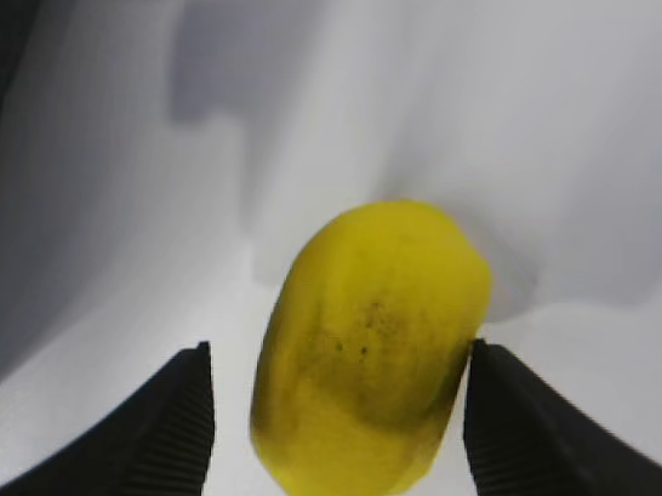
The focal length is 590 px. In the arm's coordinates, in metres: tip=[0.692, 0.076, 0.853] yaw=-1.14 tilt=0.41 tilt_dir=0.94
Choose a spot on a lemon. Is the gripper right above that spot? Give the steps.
Lemon: at (371, 357)
Spot straight below the gripper: (336, 386)
Offset right in the picture ≈ 0.008 m
Offset up in the picture ≈ 0.007 m
Picture right, in the arm's axes = (cos(yaw), sin(yaw)) = (cos(-1.14), sin(-1.14)) = (0.418, -0.909)
Picture up, in the arm's axes = (-sin(yaw), cos(yaw)) = (0.909, 0.418)
Move = offset right × picture right + offset up × picture up = 0.008 × (0.418, -0.909) + 0.007 × (0.909, 0.418) = (0.010, -0.004) m
Target = tip + move = (0.692, 0.076) + (0.010, -0.004) = (0.702, 0.072) m
Length of the move = √(0.010² + (-0.004)²) = 0.011 m
Lined up (within 0.02 m)? 0.011 < 0.02, so yes
